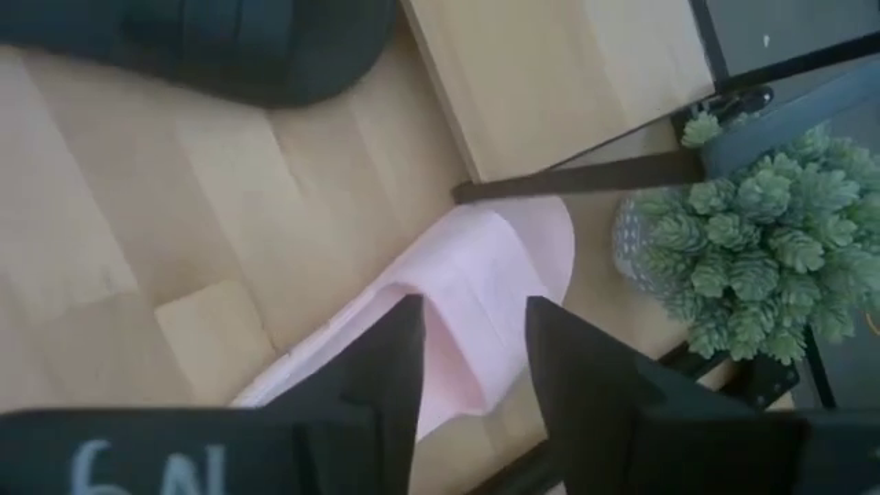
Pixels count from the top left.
<question>Operator question: is the small green plant at [750, 241] on the right of the gripper?</question>
<answer>Yes.</answer>
<question>Tool tip moves 0.04 m along its heading. Still short of the pale pink slide at [473, 310] afterwards?</question>
<answer>Yes.</answer>
<question>how far in front of the tool tip is the small green plant at [750, 241], along the approach</question>
<answer>0.115 m.</answer>
